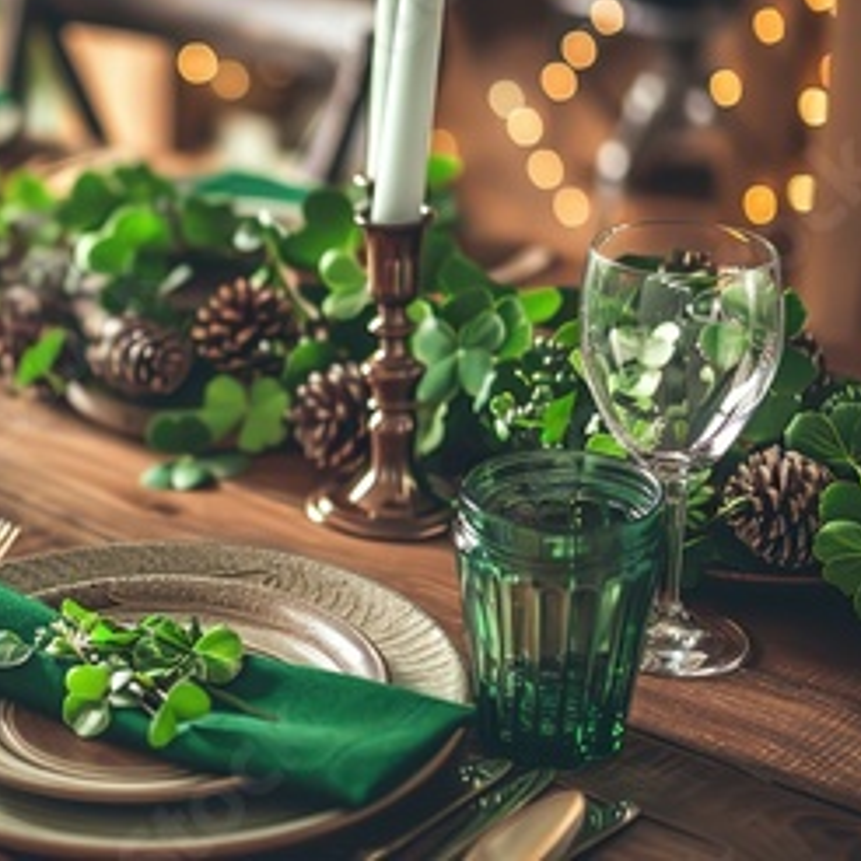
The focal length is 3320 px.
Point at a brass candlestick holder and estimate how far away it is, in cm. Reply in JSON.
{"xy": [393, 407], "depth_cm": 154.2}
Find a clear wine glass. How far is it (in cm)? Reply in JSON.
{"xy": [680, 383], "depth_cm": 136.0}
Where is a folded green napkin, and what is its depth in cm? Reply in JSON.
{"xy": [278, 750], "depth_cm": 127.4}
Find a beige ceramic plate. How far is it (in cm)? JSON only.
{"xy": [110, 764], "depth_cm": 130.6}
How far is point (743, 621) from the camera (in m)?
1.436
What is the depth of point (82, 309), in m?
1.719
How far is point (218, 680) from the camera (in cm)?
133.1
